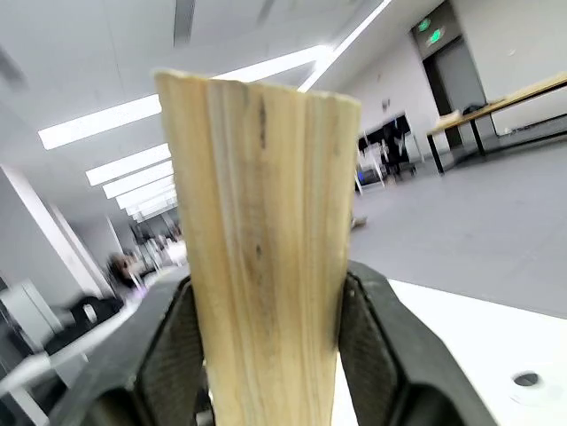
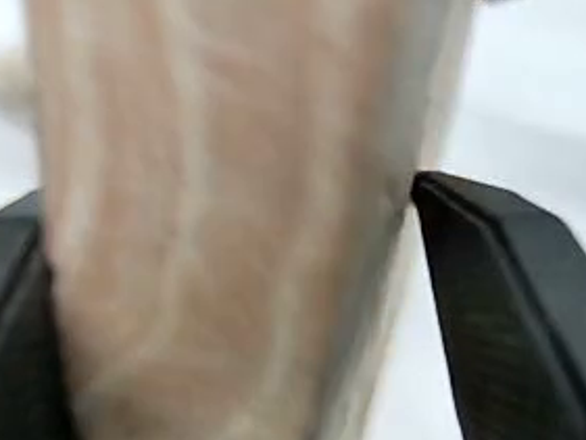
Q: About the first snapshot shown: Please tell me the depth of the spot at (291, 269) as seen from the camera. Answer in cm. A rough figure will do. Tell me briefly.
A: It's about 7 cm away.
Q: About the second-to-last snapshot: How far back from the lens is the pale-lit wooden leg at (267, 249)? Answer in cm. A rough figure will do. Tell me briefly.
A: Roughly 7 cm from the viewpoint.
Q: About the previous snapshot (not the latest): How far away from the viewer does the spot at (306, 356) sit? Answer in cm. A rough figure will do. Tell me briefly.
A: It's 8 cm away.
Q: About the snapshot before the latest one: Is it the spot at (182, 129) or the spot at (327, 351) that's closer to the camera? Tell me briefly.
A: I'd say the spot at (182, 129).
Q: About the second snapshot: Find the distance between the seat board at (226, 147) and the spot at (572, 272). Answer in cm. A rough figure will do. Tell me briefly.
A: Estimated: 4 cm.
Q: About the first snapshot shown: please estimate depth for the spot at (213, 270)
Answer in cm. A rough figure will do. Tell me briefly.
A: Estimated at 7 cm.
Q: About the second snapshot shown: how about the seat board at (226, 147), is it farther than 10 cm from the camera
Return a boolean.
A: False
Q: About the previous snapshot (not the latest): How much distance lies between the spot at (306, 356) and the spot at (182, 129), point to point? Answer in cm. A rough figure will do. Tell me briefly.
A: 7 cm or so.
